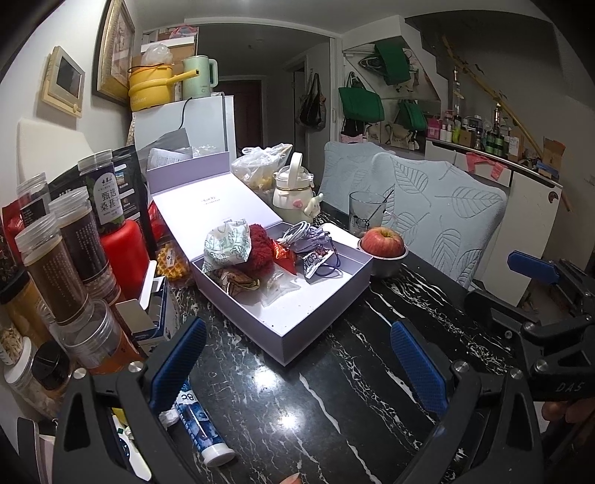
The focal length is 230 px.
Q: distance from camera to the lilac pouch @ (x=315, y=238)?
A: 15.5 inches from the camera.
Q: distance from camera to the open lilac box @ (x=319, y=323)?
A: 11.3 inches from the camera.
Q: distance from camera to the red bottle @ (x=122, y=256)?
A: 10.1 inches from the camera.
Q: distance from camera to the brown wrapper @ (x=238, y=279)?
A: 13.3 inches from the camera.
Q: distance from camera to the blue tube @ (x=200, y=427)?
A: 6.2 inches from the camera.
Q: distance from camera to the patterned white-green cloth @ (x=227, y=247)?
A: 13.2 inches from the camera.
